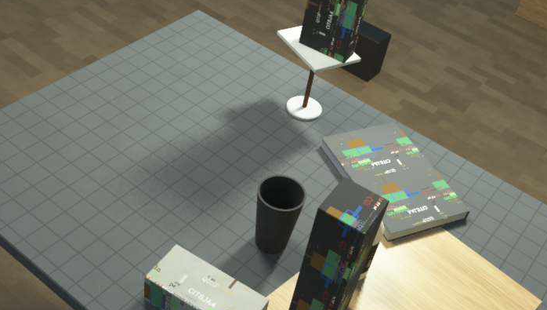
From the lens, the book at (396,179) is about 112.1 centimeters away.
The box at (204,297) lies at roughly 85.6 centimeters from the camera.
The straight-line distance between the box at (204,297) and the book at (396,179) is 42.3 centimeters.
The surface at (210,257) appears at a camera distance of 97.0 centimeters.
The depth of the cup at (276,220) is 92.6 centimeters.
